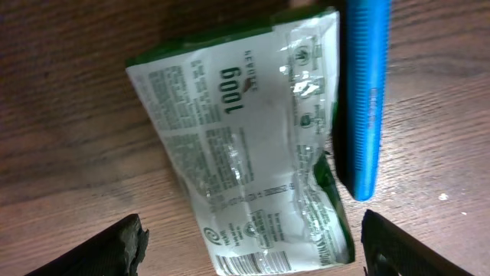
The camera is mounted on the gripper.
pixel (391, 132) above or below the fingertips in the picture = above
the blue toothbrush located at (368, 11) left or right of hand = right
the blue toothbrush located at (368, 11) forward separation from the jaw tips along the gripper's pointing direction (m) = 0.005
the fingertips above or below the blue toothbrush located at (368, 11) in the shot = below
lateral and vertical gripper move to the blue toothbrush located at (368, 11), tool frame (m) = right by 0.035, then up by 0.074
